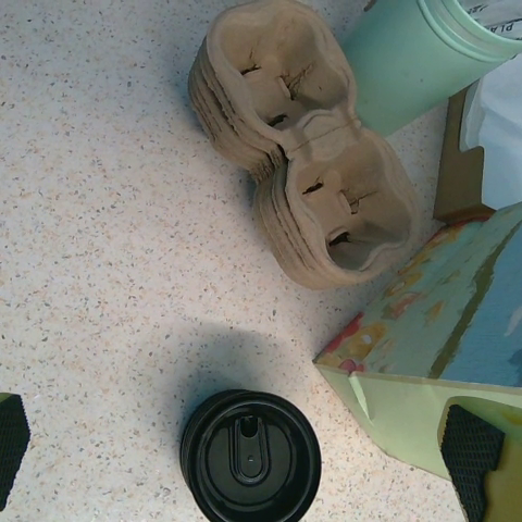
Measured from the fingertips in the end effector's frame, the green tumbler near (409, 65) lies 137 mm to the right, 60 mm up and 292 mm forward.
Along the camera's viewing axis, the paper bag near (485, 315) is 247 mm out.
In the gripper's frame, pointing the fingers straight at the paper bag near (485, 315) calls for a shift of 150 mm to the right and 69 mm down.
